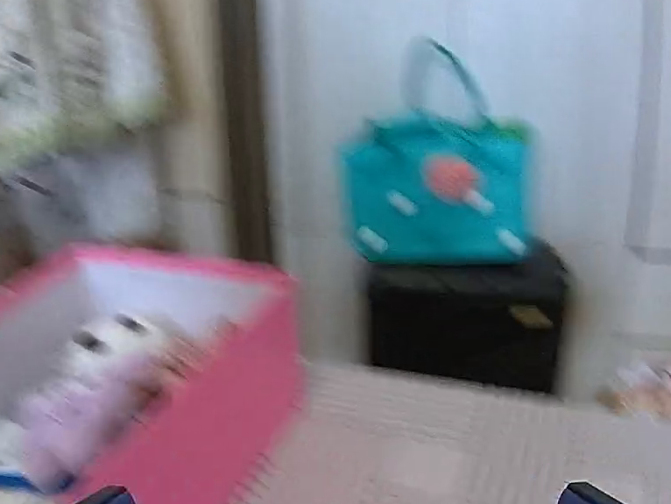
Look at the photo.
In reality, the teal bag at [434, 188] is 12 inches wide.
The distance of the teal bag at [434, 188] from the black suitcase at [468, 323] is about 9 inches.
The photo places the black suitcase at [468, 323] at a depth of 41 inches.
